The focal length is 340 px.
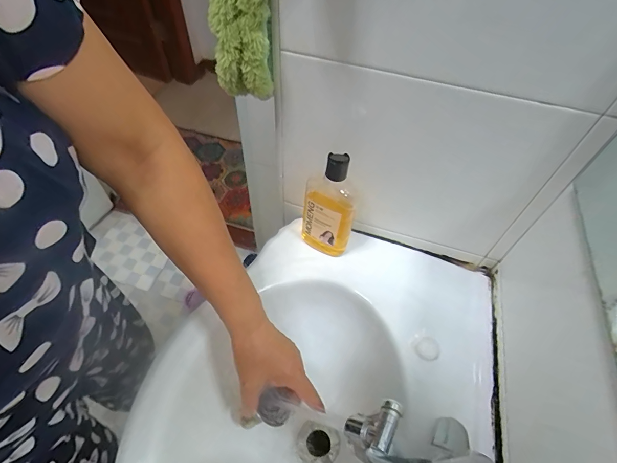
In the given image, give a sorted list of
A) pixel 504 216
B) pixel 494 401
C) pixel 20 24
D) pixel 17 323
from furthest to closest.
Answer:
1. pixel 504 216
2. pixel 494 401
3. pixel 17 323
4. pixel 20 24

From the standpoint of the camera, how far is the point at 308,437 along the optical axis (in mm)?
492

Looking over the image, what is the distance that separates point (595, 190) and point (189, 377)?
22.47 inches

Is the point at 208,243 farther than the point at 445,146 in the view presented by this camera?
No

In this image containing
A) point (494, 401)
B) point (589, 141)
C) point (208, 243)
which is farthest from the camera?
point (494, 401)

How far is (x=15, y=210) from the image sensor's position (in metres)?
0.213

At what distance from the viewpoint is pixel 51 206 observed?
231mm

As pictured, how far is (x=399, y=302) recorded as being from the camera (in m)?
0.502

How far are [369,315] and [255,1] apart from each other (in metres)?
0.410

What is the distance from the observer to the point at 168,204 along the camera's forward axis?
0.318 m

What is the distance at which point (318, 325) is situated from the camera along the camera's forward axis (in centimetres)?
53.0

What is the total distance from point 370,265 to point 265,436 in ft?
0.937

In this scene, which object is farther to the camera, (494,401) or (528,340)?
(528,340)

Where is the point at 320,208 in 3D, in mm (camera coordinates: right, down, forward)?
(15, -31, 464)

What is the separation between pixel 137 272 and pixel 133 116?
3.880 feet

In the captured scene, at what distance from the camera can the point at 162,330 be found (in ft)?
3.881

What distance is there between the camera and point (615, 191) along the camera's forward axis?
1.414 ft

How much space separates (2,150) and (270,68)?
0.288 metres

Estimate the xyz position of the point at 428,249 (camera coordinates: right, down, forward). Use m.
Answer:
(0.196, 0.029, 0.563)

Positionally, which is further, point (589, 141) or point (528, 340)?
point (528, 340)

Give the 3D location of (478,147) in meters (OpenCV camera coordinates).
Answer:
(0.204, -0.101, 0.414)

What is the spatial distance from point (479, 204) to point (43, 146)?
49.1cm

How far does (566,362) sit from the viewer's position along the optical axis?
54.2 centimetres
